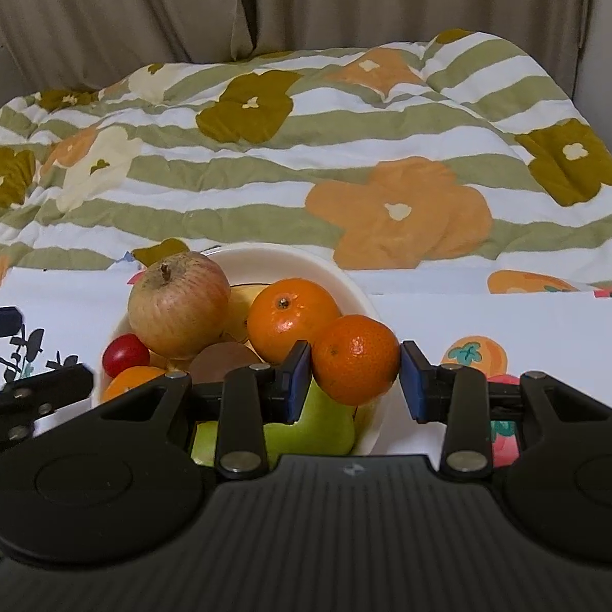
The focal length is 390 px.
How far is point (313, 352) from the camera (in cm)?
13.6
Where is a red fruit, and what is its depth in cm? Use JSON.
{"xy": [127, 352], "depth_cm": 22.0}
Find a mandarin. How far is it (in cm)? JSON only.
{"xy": [356, 356], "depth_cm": 12.6}
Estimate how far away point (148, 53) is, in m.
1.05
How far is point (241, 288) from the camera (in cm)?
28.7
